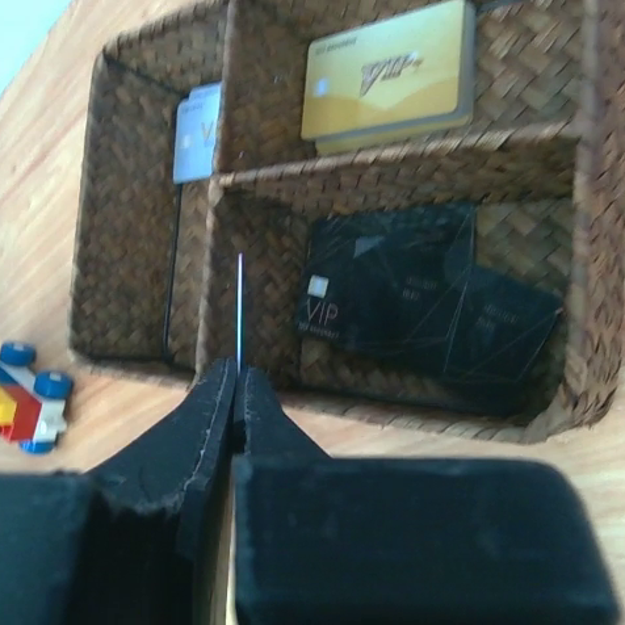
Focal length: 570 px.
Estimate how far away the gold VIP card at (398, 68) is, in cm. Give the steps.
Physical size ~ 8.6 cm
Edge pixels: (306, 79), (473, 60)
Size in the image = sqrt((473 - 306)**2 + (79 - 60)**2) = 168 px
Depth = focal length * physical size / size in the image = 570 * 8.6 / 168 = 29.2 cm
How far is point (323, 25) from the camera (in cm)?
28.8
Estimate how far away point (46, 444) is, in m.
0.437
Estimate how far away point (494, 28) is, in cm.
25.8
